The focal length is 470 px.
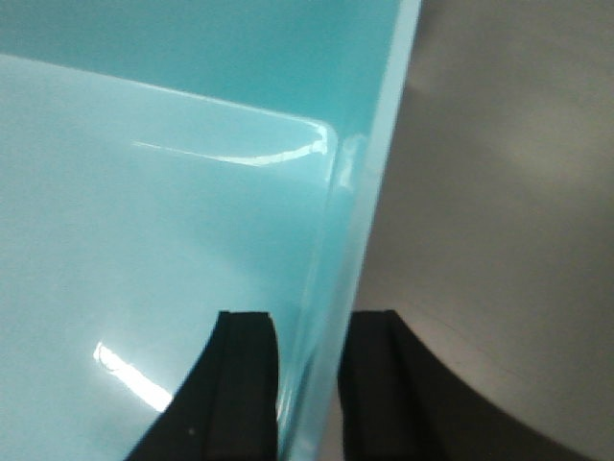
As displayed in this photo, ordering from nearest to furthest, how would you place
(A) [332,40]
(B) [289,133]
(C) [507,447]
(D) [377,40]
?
(C) [507,447] < (D) [377,40] < (A) [332,40] < (B) [289,133]

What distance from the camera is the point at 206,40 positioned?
0.185 metres

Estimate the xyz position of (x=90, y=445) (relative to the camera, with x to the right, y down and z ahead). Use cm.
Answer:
(-8.1, 8.7, 18.1)

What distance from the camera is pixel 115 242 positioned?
19.6 cm

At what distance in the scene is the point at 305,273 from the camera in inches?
8.06

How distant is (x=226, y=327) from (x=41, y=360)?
12.8cm

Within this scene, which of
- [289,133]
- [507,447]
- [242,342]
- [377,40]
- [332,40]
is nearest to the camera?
[507,447]

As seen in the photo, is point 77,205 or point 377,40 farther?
point 77,205

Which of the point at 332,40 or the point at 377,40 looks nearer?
the point at 377,40

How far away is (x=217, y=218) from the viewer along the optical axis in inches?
7.98

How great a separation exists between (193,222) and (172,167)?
0.99 inches

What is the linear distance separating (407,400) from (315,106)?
147 millimetres

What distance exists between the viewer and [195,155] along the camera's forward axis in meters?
0.205

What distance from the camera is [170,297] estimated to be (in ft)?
0.645

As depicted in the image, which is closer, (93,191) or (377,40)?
(377,40)

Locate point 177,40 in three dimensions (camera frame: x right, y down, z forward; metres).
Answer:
(-0.051, -0.068, 0.187)

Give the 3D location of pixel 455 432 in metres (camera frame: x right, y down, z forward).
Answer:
(0.021, 0.030, 0.067)

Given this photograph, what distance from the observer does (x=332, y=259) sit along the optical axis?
178mm

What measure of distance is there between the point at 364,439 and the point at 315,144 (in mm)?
154

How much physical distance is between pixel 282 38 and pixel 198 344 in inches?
4.90

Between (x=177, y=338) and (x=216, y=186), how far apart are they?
65mm

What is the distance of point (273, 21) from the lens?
174 mm

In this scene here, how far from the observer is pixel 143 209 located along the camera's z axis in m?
0.199
